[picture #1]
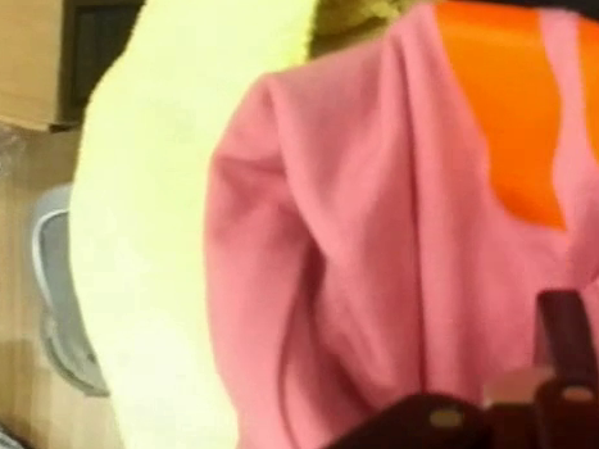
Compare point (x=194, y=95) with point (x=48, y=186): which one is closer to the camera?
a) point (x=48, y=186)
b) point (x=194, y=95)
b
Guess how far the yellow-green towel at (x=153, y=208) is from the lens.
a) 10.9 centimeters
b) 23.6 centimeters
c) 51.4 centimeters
b
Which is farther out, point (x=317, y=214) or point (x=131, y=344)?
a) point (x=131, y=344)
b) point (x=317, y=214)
a
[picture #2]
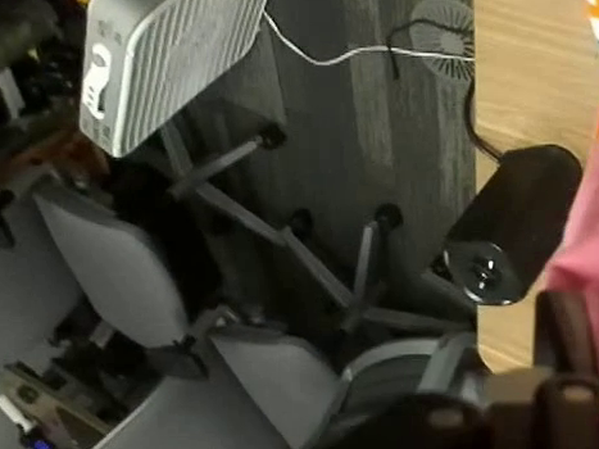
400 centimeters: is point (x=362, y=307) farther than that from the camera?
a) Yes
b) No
b
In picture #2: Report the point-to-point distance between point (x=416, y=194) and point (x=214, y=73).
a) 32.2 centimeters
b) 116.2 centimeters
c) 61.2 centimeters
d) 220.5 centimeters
c
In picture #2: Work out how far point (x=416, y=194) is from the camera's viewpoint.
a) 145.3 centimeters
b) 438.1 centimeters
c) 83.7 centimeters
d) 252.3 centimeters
d
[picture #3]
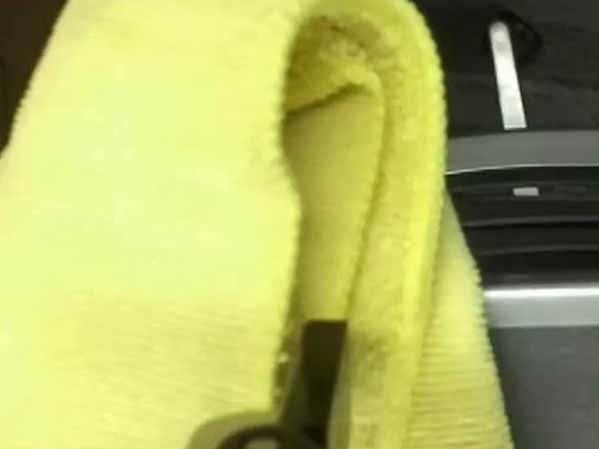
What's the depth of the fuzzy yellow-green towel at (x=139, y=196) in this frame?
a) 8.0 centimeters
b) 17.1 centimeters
b
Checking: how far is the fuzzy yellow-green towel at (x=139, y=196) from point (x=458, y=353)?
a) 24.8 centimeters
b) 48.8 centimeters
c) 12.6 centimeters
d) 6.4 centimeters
d
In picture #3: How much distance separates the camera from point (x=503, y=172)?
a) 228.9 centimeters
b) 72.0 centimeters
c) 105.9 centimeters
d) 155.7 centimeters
b
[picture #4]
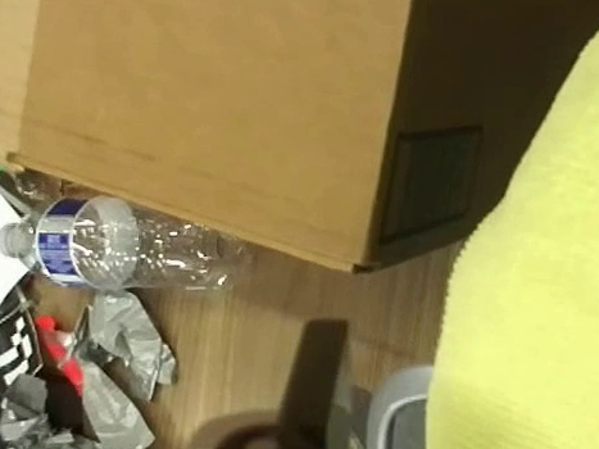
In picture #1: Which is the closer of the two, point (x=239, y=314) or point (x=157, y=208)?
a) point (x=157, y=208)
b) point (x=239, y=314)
b
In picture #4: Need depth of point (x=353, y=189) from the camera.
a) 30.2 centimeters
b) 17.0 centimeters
a
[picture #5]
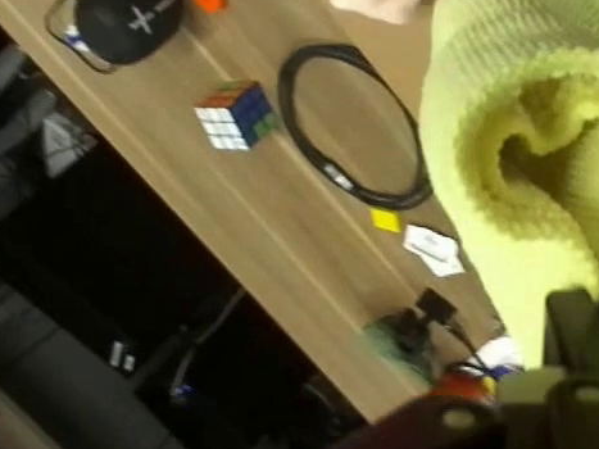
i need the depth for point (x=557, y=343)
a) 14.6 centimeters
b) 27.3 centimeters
a
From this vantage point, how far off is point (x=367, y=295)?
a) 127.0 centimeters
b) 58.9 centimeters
a
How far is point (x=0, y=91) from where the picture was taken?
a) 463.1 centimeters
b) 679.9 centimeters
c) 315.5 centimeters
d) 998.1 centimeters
c
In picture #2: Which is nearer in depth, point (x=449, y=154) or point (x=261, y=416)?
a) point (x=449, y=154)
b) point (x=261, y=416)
a
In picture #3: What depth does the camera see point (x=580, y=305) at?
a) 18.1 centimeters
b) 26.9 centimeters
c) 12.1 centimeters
a
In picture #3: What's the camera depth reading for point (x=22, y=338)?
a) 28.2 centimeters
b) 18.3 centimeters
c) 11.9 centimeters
b
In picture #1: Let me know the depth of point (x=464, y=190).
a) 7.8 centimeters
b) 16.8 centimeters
b
